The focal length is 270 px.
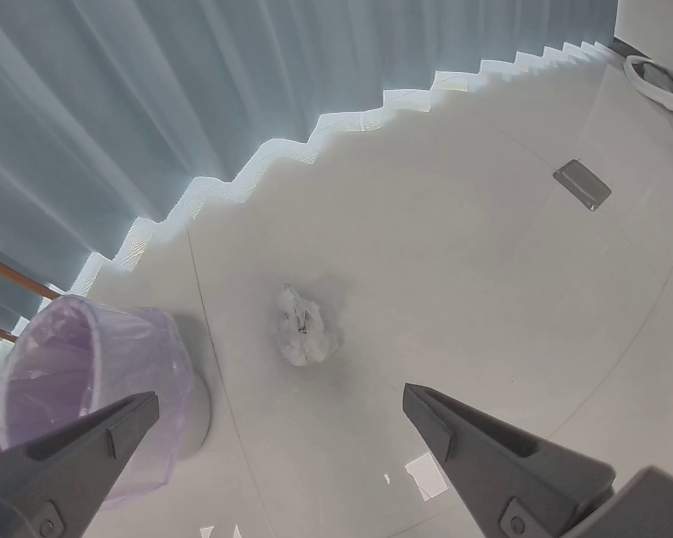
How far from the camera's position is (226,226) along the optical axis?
559mm

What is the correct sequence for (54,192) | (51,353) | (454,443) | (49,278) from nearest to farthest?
(454,443) → (51,353) → (54,192) → (49,278)

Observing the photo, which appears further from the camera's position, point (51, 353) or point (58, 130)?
point (58, 130)

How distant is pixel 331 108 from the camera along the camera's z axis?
2.069 feet

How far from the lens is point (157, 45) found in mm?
295

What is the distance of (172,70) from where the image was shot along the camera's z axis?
34.3 centimetres

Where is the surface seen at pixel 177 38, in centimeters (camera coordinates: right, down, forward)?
(-26.5, -42.3, 32.5)

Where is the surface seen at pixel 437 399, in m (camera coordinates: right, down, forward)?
(0.036, 0.044, 0.085)

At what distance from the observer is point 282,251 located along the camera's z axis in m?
0.50

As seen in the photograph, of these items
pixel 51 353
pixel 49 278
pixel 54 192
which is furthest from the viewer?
pixel 49 278

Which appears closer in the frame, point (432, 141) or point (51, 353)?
point (51, 353)

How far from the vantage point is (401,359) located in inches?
14.81

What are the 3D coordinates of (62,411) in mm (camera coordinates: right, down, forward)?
(-369, 207, 215)

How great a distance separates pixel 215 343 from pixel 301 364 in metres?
0.17

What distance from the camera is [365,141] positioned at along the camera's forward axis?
62.9 centimetres

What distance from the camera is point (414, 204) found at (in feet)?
1.67

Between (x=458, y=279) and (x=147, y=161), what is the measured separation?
0.67 m

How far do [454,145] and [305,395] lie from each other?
23.90 inches

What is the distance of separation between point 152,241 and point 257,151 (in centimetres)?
37.7

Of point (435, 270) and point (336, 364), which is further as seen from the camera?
point (435, 270)

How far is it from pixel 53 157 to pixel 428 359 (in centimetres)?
81.3

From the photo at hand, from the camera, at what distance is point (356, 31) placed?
0.47m

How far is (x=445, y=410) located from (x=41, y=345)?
1.444ft
